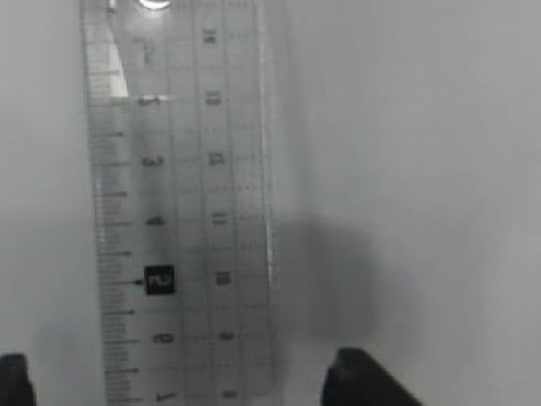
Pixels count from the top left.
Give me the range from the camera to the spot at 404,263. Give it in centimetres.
approximately 14 centimetres
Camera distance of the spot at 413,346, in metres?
approximately 0.14 metres
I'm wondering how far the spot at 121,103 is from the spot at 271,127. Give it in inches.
approximately 1 inch
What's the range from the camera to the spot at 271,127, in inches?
approximately 5 inches
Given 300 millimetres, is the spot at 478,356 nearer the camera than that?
yes
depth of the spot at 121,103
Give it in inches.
approximately 5 inches
